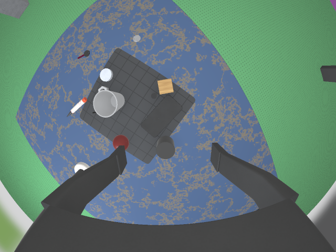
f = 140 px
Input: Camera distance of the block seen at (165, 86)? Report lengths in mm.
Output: 390
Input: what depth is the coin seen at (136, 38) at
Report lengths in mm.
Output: 385
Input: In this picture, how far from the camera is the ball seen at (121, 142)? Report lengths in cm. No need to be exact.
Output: 42
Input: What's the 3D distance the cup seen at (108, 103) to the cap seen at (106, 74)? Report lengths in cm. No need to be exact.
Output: 10
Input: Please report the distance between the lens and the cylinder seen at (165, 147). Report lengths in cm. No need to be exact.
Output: 42
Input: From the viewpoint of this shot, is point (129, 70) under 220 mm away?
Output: no
